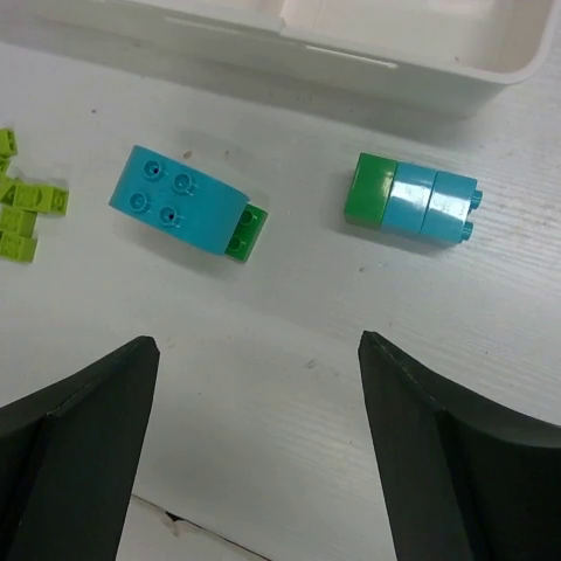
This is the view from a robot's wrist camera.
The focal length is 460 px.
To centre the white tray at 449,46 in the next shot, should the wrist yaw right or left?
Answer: right
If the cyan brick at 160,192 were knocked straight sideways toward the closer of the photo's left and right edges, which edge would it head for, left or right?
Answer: left
